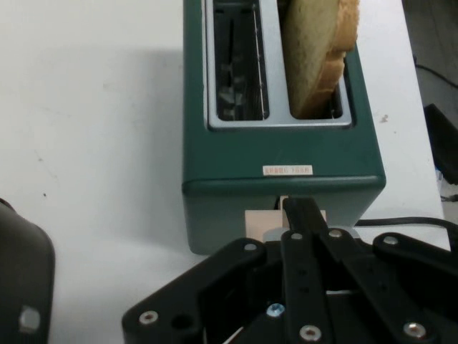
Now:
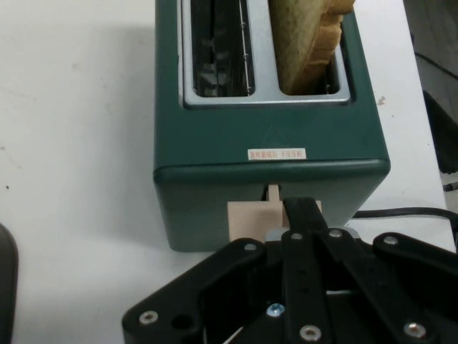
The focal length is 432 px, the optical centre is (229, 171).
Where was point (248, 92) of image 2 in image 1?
[263, 116]
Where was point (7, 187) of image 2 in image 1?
[44, 195]
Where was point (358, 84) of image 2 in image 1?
[359, 110]
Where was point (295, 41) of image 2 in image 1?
[305, 71]
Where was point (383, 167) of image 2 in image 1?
[380, 182]
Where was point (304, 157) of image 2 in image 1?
[311, 173]
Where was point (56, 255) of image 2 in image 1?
[89, 256]
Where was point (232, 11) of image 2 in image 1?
[249, 41]
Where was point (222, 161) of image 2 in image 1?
[241, 176]
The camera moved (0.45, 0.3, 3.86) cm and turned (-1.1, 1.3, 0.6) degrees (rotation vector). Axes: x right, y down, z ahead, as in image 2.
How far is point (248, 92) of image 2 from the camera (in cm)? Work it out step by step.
Same point in image 1: (263, 116)
Lens distortion: small
With the camera's turn undone = (263, 116) rotated by (1.1, -1.3, -0.6) degrees = (253, 107)
Shift in y = 107 - 92 = 15 px
Pixels from centre = 107 - 171 = -64 px
Depth = (focal length * move down - pixels from centre * move ahead) / shift = (432 * 0.3 - (-64) * 3.86) / 15 = (129.6 - (-247.04)) / 15 = 376.64 / 15 = 25.1 cm
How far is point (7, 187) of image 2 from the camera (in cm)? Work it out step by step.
Same point in image 1: (44, 195)
Lens distortion: small
With the camera's turn undone = (44, 195) rotated by (1.1, -1.3, -0.6) degrees = (33, 189)
Shift in x = 33 - 7 = 26 px
Pixels from centre = 33 - 229 = -196 px
Depth = (focal length * move right - pixels from centre * move ahead) / shift = (432 * 0.45 - (-196) * 3.86) / 26 = (194.4 - (-756.56)) / 26 = 950.96 / 26 = 36.6 cm
